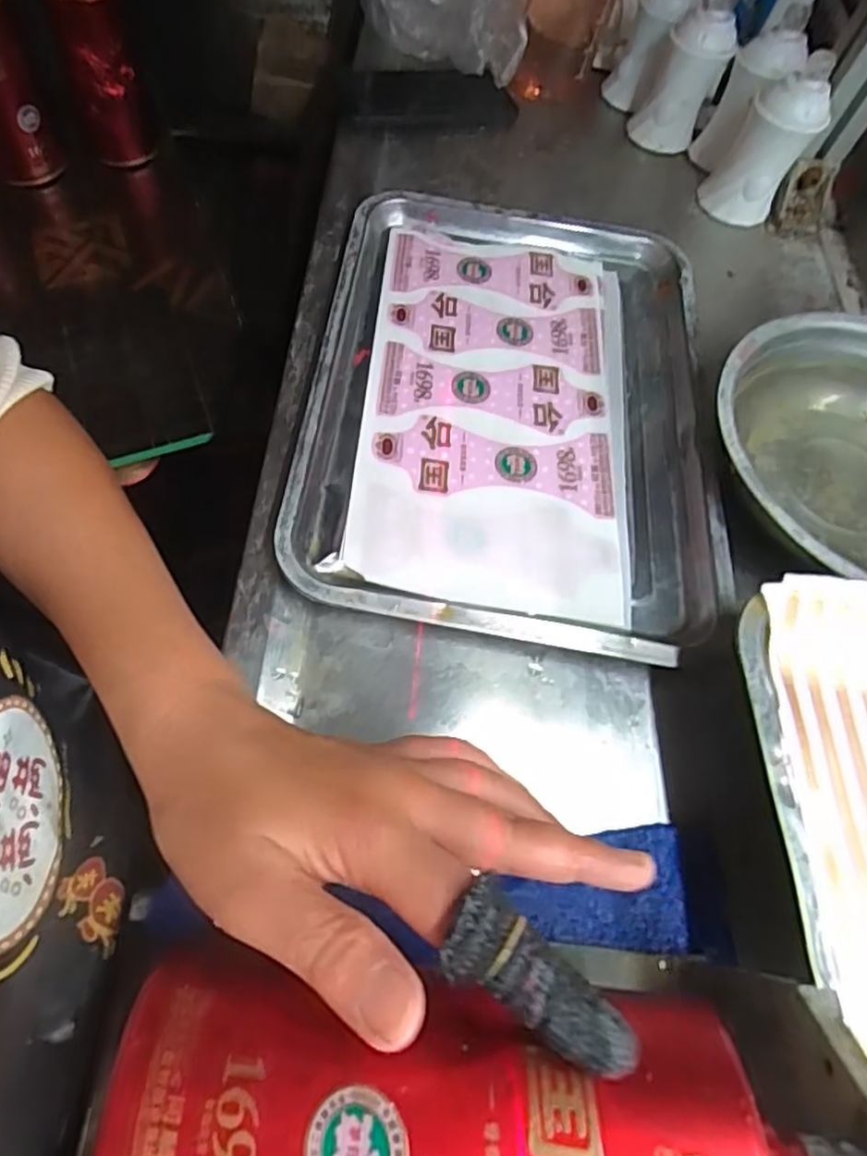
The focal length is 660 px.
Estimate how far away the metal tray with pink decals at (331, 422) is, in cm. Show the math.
Edge pixels: (279, 505), (734, 586)
Real size ≈ 30.7 cm
Apparent size = √((734 - 279)² + (586 - 505)²) = 462 px
Depth = focal length × real size / apparent size = 660 × 30.7 / 462 = 43.9 cm
